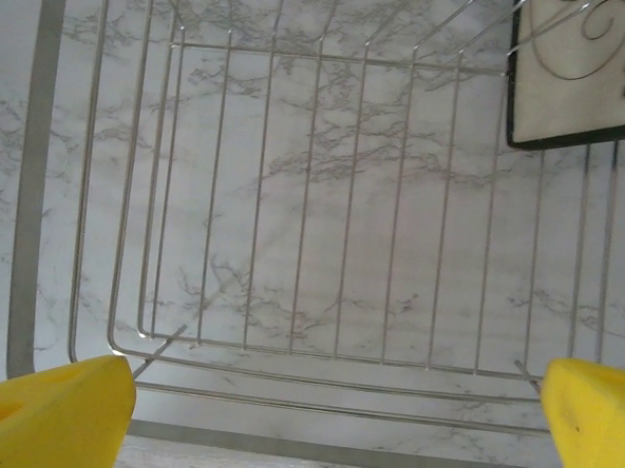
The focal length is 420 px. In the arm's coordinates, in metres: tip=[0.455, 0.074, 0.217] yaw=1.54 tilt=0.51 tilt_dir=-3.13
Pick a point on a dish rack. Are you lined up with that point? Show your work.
Dish rack: at (466, 59)
Where the gripper would land: (345, 291)
Offset right in the picture ~ 0.086 m
Offset up in the picture ~ 0.164 m
Picture right, in the arm's axes = (cos(yaw), sin(yaw)) = (cos(1.54), sin(1.54)) = (0.031, 1.000)
Picture up, in the arm's axes = (-sin(yaw), cos(yaw)) = (-1.000, 0.031)
Move = offset right * picture right + offset up * picture up = 0.086 * (0.031, 1.000) + 0.164 * (-1.000, 0.031) = (-0.161, 0.091) m
Goal = tip + move = (0.455, 0.074) + (-0.161, 0.091) = (0.294, 0.165) m
Distance to move = sqrt((-0.161)**2 + 0.091**2) = 0.185 m
Lined up (within 0.02 m)? 0.185 >= 0.02, so no
